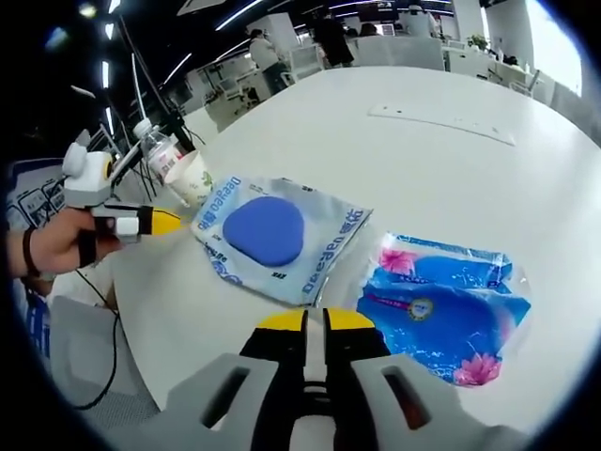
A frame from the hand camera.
**distance camera the spot at pixel (369, 243)
Answer in a sentence.**
From the look of it, the spot at pixel (369, 243) is 17.1 centimetres from the camera.

**How much farther into the scene does the spot at pixel (234, 218) lie than the spot at pixel (360, 221)? Answer in a sentence.**
The difference in camera distance, the spot at pixel (234, 218) minus the spot at pixel (360, 221), is 6.1 centimetres.

**depth of the spot at pixel (259, 59)
Answer in a sentence.**
From the viewpoint of this photo, the spot at pixel (259, 59) is 271.5 centimetres away.

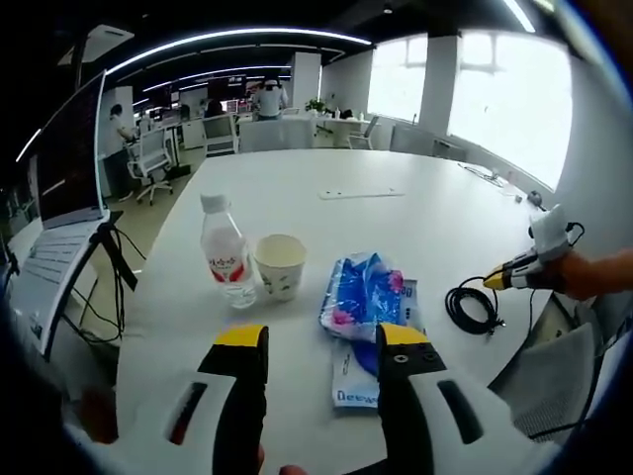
**distance camera the spot at pixel (338, 279)
Answer in a sentence.**
From the look of it, the spot at pixel (338, 279) is 30.4 centimetres from the camera.

**How much farther into the scene does the spot at pixel (380, 97) lie than the spot at pixel (318, 309)? Answer in a sentence.**
The difference in camera distance, the spot at pixel (380, 97) minus the spot at pixel (318, 309), is 330.4 centimetres.

**depth of the spot at pixel (374, 281)
Answer in a sentence.**
From the viewpoint of this photo, the spot at pixel (374, 281) is 29.9 centimetres away.

